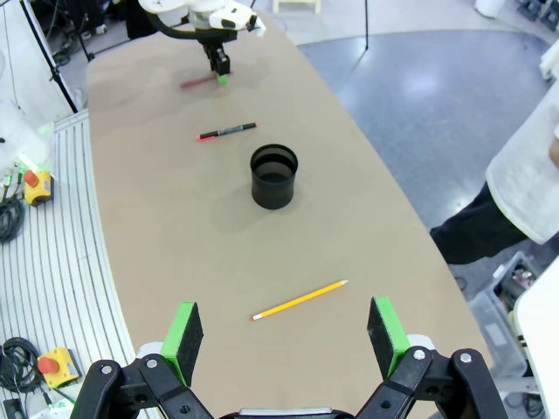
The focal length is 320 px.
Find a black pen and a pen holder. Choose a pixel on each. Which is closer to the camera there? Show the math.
Black pen: pixel (208, 135), depth ≈ 66.4 cm
Pen holder: pixel (274, 163), depth ≈ 59.6 cm
Compare the depths: 59.6 < 66.4
Closer to the camera: pen holder
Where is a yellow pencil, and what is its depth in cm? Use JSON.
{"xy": [338, 284], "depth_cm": 54.4}
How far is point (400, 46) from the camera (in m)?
2.40
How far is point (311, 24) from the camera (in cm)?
244.0
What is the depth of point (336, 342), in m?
0.51
